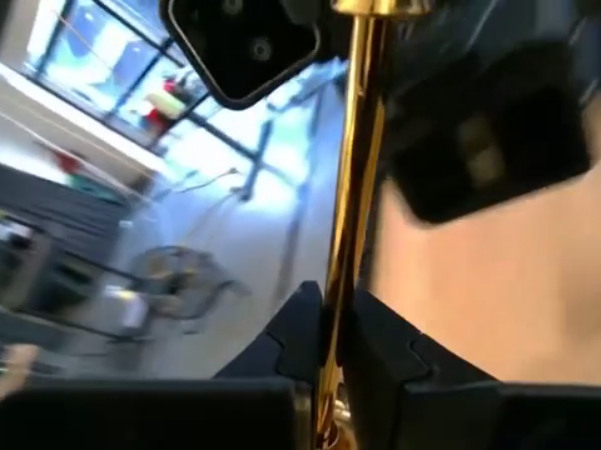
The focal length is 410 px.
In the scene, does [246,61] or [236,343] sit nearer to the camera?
[246,61]

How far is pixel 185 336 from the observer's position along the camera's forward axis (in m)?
2.81

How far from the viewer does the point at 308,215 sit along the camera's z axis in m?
2.40

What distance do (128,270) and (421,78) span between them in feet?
13.88

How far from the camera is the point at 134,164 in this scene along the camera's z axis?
14.650ft

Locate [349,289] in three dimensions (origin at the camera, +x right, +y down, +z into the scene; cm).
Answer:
(1.1, 1.4, 8.9)

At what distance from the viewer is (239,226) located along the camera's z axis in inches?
117.04

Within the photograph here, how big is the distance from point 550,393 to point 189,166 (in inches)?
178.32

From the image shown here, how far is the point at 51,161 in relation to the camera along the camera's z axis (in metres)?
4.24

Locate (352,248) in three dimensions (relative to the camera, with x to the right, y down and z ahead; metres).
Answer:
(0.010, 0.005, 0.083)

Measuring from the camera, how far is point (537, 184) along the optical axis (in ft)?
0.43

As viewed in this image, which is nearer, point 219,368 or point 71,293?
point 219,368

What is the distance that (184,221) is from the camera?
12.489ft

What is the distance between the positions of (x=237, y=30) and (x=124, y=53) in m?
4.41

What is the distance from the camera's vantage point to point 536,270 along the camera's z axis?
0.45m

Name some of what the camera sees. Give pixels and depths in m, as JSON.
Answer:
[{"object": "gold holder", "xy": [354, 188], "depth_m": 0.077}]

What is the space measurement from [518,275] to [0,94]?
4.85m

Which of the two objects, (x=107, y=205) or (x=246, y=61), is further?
(x=107, y=205)
